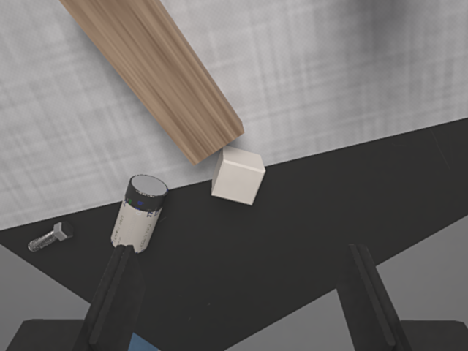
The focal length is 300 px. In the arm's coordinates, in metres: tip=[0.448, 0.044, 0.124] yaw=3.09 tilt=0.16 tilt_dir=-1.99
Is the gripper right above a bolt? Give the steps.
Bolt: at (58, 232)
Where the gripper would land: (228, 137)
Gap right in the picture ≈ -0.124 m
Gap up in the picture ≈ -0.064 m
Picture right, in the arm's axes = (cos(yaw), sin(yaw)) = (cos(3.09), sin(3.09)) = (-0.999, 0.052)
Picture up, in the arm's axes = (-sin(yaw), cos(yaw)) = (-0.052, -0.999)
Move = gap right × picture right + gap up × picture up = -0.124 × (-0.999, 0.052) + (-0.064) × (-0.052, -0.999) = (0.127, 0.057) m
Target = tip + move = (0.448, 0.044) + (0.127, 0.057) = (0.575, 0.101) m
Distance to move = √(0.127² + 0.057²) = 0.139 m
Lined up (within 0.02 m)? 0.139 ≥ 0.02, so no
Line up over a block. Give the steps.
Block: at (238, 175)
Where the gripper would land: (228, 137)
Gap right in the picture ≈ 0.004 m
Gap up in the picture ≈ -0.015 m
Picture right, in the arm's axes = (cos(yaw), sin(yaw)) = (cos(3.09), sin(3.09)) = (-0.999, 0.052)
Picture up, in the arm's axes = (-sin(yaw), cos(yaw)) = (-0.052, -0.999)
Move = gap right × picture right + gap up × picture up = 0.004 × (-0.999, 0.052) + (-0.015) × (-0.052, -0.999) = (-0.003, 0.015) m
Target = tip + move = (0.448, 0.044) + (-0.003, 0.015) = (0.445, 0.059) m
Distance to move = √((-0.003)² + 0.015²) = 0.015 m
Already lined up (within 0.02 m)? 0.015 < 0.02, so yes
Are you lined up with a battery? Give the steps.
Battery: at (139, 211)
Where the gripper would land: (228, 137)
Gap right in the picture ≈ -0.060 m
Gap up in the picture ≈ -0.040 m
Picture right, in the arm's axes = (cos(yaw), sin(yaw)) = (cos(3.09), sin(3.09)) = (-0.999, 0.052)
Picture up, in the arm's axes = (-sin(yaw), cos(yaw)) = (-0.052, -0.999)
Move = gap right × picture right + gap up × picture up = -0.060 × (-0.999, 0.052) + (-0.040) × (-0.052, -0.999) = (0.062, 0.037) m
Target = tip + move = (0.448, 0.044) + (0.062, 0.037) = (0.510, 0.081) m
Distance to move = √(0.062² + 0.037²) = 0.072 m
Lined up (within 0.02 m)? 0.072 ≥ 0.02, so no
